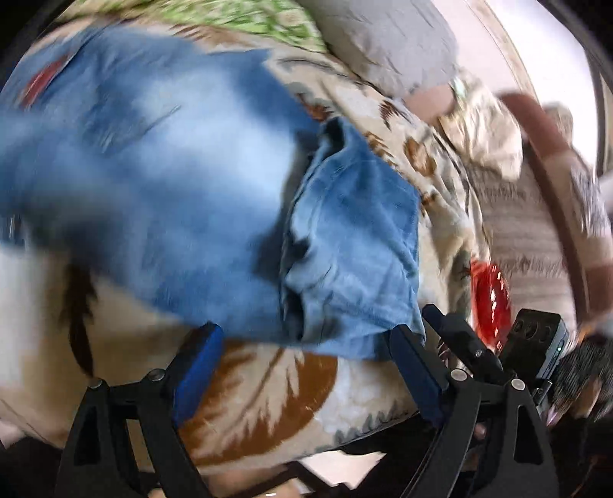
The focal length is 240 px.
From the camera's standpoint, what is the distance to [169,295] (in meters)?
0.113

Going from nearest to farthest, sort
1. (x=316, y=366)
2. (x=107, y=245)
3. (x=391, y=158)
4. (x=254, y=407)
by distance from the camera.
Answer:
(x=107, y=245) < (x=254, y=407) < (x=316, y=366) < (x=391, y=158)

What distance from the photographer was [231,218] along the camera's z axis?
0.441 feet

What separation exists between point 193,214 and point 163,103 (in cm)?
8.3

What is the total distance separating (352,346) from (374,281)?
0.163 feet

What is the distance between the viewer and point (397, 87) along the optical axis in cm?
36.7

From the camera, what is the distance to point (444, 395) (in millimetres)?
62

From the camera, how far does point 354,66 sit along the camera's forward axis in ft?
1.145

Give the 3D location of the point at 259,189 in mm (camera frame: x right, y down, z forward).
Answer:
(-30, -48, 148)

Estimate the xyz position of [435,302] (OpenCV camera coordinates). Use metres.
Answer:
(0.168, 0.050, 0.269)

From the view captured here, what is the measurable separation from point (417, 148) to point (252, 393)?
1.644ft

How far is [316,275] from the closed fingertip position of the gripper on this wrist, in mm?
30

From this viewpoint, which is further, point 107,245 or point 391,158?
point 391,158

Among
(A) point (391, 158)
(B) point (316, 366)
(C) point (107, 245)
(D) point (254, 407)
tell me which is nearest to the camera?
(C) point (107, 245)

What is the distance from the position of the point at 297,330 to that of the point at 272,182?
0.101 metres

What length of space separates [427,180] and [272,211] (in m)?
0.366

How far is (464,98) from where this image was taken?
49.1 centimetres

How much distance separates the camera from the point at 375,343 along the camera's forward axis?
0.164 meters

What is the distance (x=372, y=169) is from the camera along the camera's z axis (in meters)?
0.184

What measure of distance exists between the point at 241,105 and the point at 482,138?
0.810 m

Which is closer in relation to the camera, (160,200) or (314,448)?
(160,200)

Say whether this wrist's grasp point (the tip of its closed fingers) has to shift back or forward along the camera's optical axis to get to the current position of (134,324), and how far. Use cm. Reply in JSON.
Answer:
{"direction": "back", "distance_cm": 3.0}

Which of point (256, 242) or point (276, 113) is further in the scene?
point (276, 113)

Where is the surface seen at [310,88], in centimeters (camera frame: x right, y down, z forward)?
(0.7, -24.6, 26.6)

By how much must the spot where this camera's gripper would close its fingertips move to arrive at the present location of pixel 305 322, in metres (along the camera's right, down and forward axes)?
(0.000, 0.001, 0.010)

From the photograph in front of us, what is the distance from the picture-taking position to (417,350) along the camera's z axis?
0.285 ft

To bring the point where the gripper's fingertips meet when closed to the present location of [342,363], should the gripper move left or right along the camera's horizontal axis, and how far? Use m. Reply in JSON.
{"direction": "right", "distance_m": 0.029}
